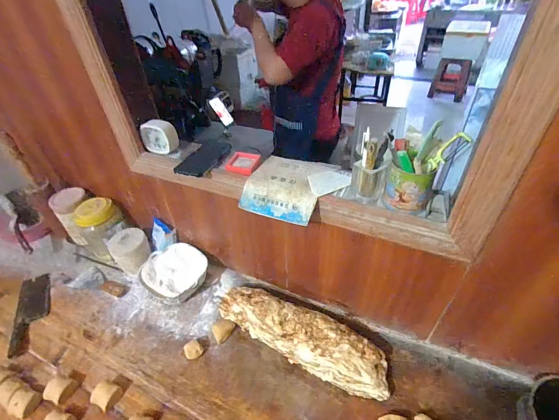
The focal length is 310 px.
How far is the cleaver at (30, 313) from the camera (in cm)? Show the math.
Edge pixels: (40, 275), (23, 353)
Actual size ≈ 24.4 cm
Size in the image = √((40 - 23)² + (353 - 275)²) = 80 px
Depth = focal length · actual size / size in the image = 310 · 24.4 / 80 = 94.5 cm
